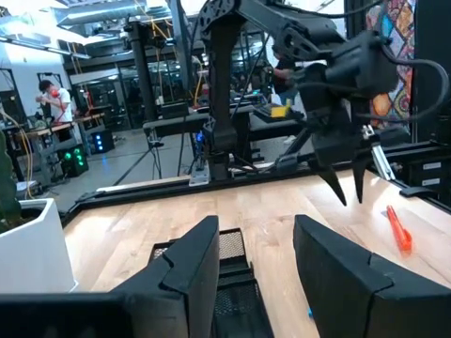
[request] Give me the side offset to the orange pen @ [403, 238], measured from the fingertips. Reply in plain English.
[reply] My estimate is 23.9 cm to the right.
[request] How far is the orange pen @ [403, 238] in front of your fingers, counting only the gripper's forward direction? Reply in plain English.
[reply] Something like 27.2 cm.
[request] I want to point straight at the orange pen @ [403, 238]. In my camera view, up or down? Reply in plain English.
[reply] I'd say down.
